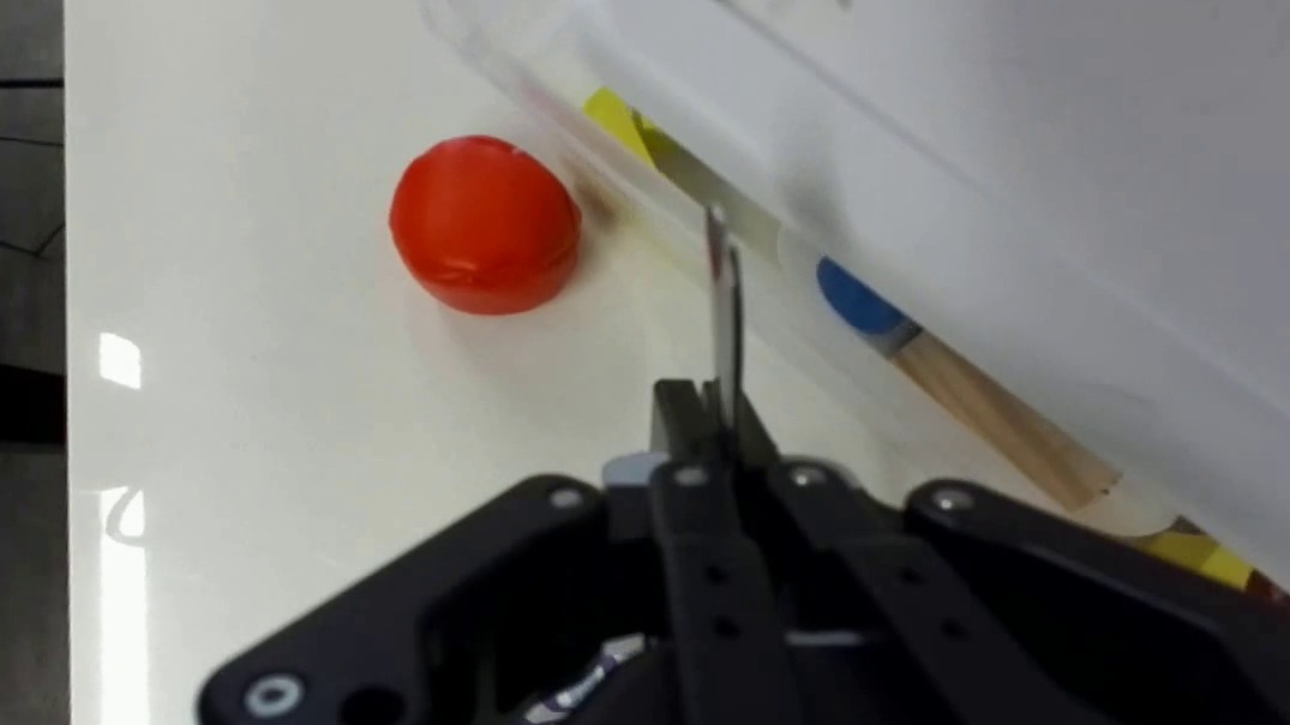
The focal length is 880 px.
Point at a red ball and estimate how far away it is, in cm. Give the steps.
Position in the image: (483, 221)
Edge pixels: (415, 158), (554, 297)
Span in pixels = √((554 − 415)² + (297 − 158)²) = 197 px
Physical span ≈ 6.1 cm
Depth = focal length × physical span ÷ span in pixels = 880 × 6.1 ÷ 197 = 27.2 cm
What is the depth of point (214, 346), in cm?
30.4
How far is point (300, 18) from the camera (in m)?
0.32
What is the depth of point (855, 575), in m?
0.10
